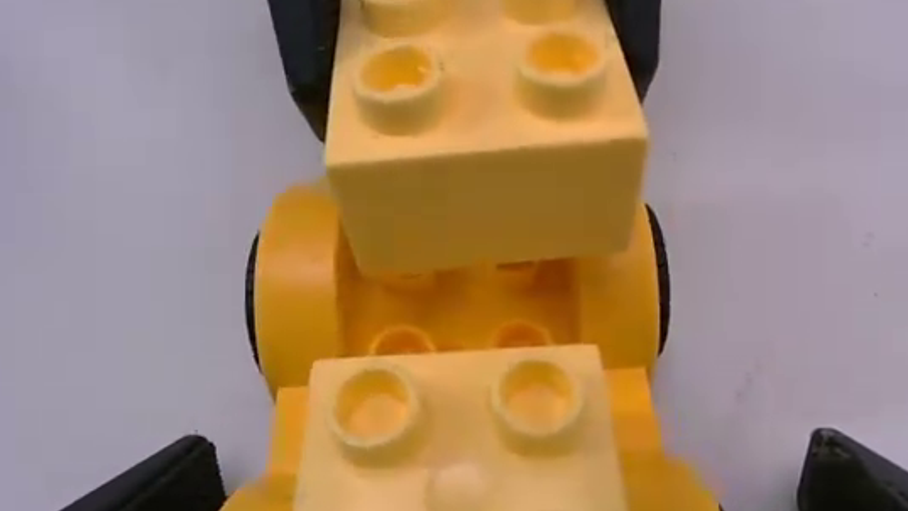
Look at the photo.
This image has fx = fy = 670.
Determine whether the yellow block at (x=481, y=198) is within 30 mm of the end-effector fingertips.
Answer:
nope
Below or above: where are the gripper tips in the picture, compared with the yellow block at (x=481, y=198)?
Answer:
below
